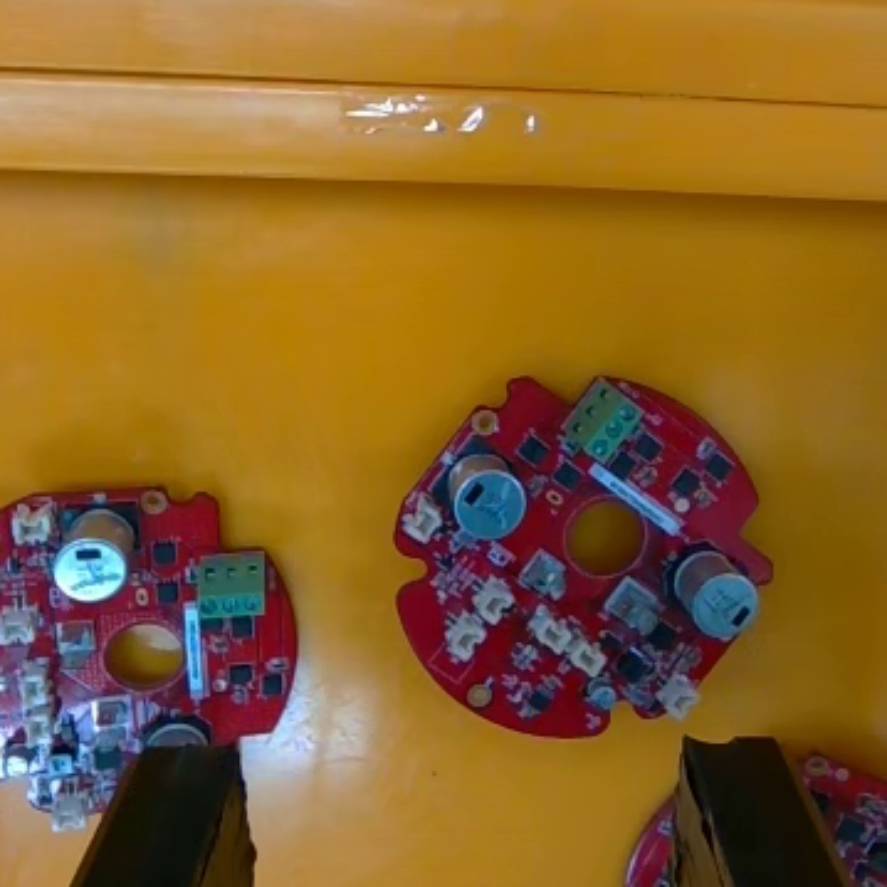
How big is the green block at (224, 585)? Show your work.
Real span ≈ 1.6 cm
Opposite edges: (199, 588), (265, 582)
Span in pixels = √((265 - 199)² + (588 - 582)²) = 66 px
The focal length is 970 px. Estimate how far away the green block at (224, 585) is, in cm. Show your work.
Depth = focal length × real span / span in pixels = 970 × 1.6 / 66 = 23.5 cm
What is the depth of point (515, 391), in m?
0.230
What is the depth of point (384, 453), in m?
0.238
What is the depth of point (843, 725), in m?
0.265
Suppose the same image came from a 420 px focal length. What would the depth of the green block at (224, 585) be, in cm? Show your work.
Depth = focal length × real span / span in pixels = 420 × 1.6 / 66 = 10.2 cm
